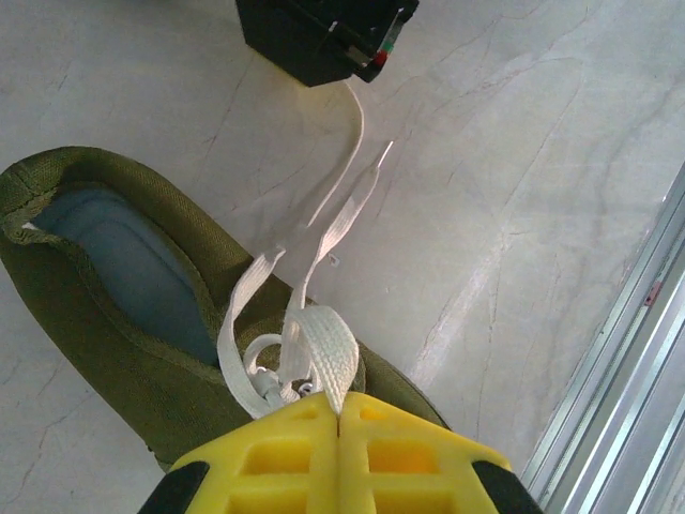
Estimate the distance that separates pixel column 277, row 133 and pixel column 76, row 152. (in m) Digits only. 0.100
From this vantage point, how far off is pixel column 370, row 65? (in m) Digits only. 0.159
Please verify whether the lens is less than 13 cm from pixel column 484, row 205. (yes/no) no
